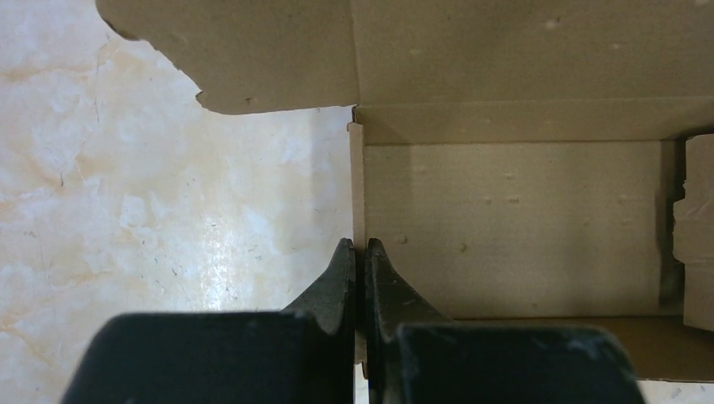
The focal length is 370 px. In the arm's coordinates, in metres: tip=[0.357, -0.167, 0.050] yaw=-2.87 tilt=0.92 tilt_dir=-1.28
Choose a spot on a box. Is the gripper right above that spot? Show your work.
Box: at (529, 101)
Going straight down, the gripper lands at: (364, 244)
Error right in the image: about 0.058 m
Error up in the image: about 0.052 m
Image right, in the arm's axes = (cos(yaw), sin(yaw)) = (cos(-2.87), sin(-2.87)) = (-0.963, -0.268)
Image up, in the arm's axes = (-sin(yaw), cos(yaw)) = (0.268, -0.963)
Move = error right * image right + error up * image up = 0.058 * (-0.963, -0.268) + 0.052 * (0.268, -0.963) = (-0.042, -0.066) m
Target = tip + move = (0.357, -0.167) + (-0.042, -0.066) = (0.315, -0.233) m
Length of the move = sqrt((-0.042)^2 + (-0.066)^2) = 0.078 m
Lined up (within 0.02 m)? 0.078 >= 0.02, so no
